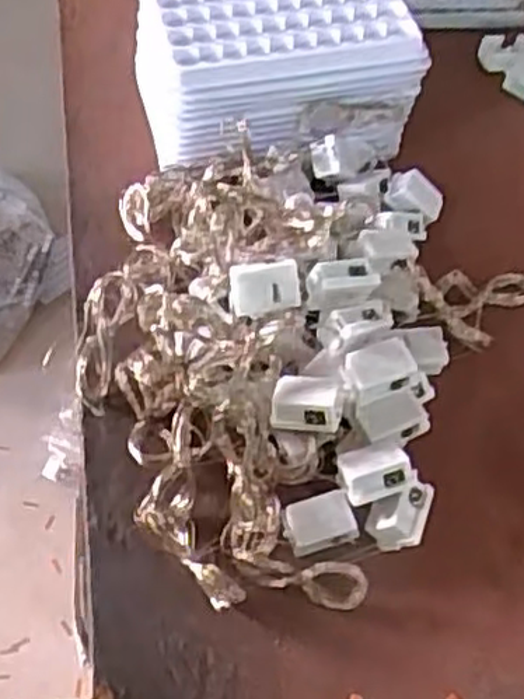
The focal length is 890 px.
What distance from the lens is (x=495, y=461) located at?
384 mm

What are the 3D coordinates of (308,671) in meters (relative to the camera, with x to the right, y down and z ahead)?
(0.017, 0.119, 0.325)

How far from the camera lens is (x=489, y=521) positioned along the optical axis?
366 millimetres

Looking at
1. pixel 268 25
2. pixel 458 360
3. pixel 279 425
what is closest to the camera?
pixel 279 425

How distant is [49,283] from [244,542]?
1018mm

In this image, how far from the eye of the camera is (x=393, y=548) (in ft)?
1.147

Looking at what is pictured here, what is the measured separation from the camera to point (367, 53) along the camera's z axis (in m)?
0.441

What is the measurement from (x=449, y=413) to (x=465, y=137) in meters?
0.191

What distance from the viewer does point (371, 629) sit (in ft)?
1.104

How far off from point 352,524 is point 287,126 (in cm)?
20.8

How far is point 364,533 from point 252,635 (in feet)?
0.197

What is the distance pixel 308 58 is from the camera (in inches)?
17.20

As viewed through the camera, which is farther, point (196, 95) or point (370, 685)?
point (196, 95)

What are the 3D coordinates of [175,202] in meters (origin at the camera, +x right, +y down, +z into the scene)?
(-0.045, -0.074, 0.452)

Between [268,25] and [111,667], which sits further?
[268,25]

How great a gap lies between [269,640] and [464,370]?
0.150 metres

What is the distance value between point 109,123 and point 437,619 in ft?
1.065

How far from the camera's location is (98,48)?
0.549 meters

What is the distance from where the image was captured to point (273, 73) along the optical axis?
1.427 ft

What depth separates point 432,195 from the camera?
18.01 inches

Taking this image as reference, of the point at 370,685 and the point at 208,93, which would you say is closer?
the point at 370,685

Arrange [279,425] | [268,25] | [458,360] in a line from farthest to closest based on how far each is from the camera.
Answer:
1. [268,25]
2. [458,360]
3. [279,425]

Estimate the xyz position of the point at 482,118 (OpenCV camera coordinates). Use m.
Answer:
(0.122, -0.130, 0.529)
